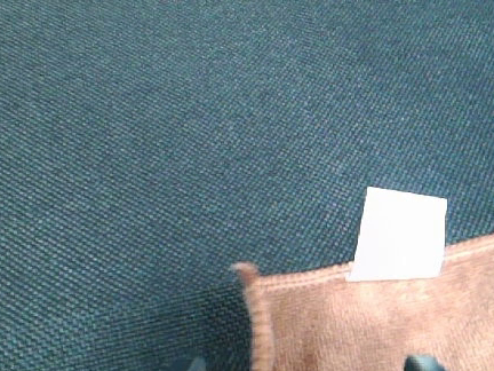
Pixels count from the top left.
Question: How wide should I open the fingers to get around the tag? Report lengths in centimeters. Leave out the unit.
Answer: 2.9

Question: Report the depth value at the tag. Report lengths in centimeters. Leave out the unit.
Answer: 18.5

